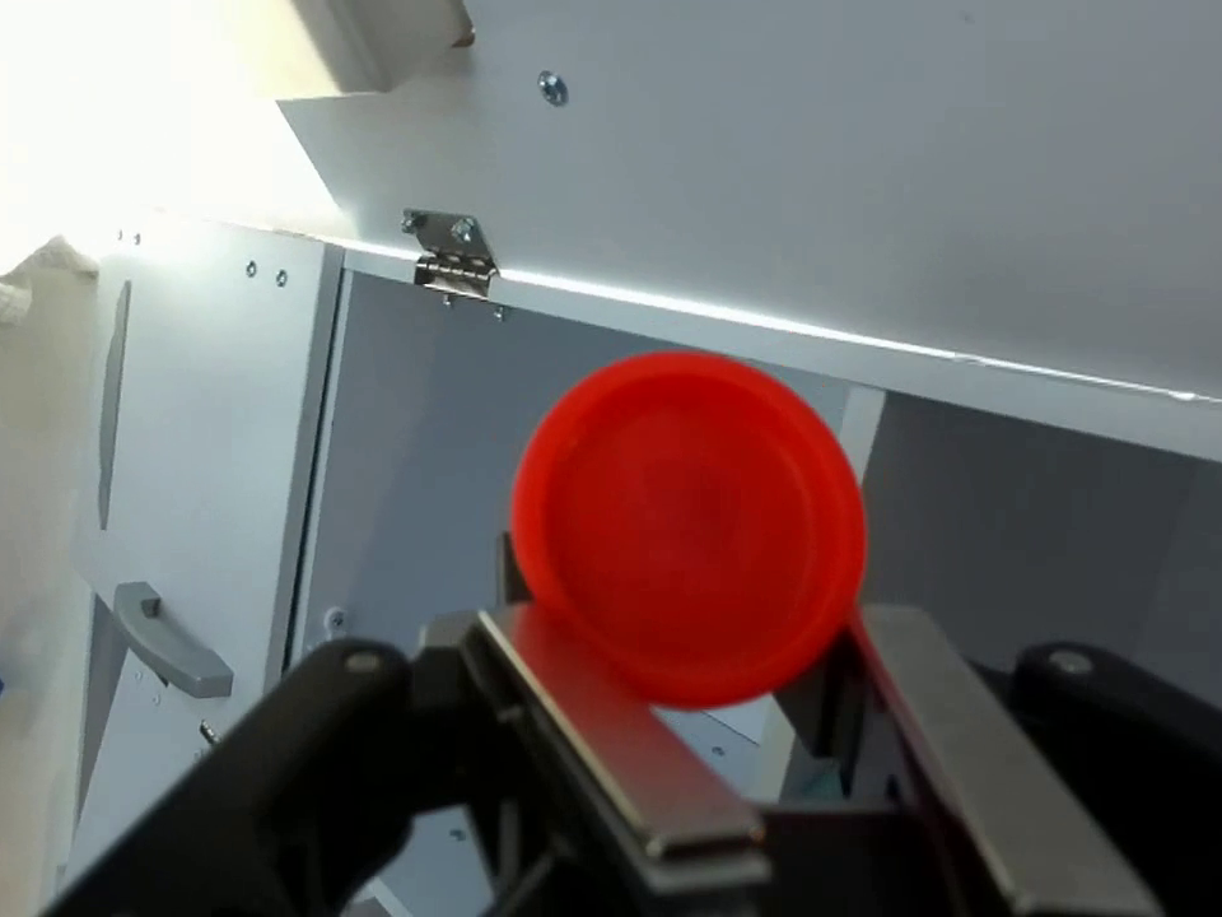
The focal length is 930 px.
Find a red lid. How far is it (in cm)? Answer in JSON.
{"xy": [690, 530], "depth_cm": 12.9}
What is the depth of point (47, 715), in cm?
74.9
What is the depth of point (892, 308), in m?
0.21
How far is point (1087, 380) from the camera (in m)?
0.19
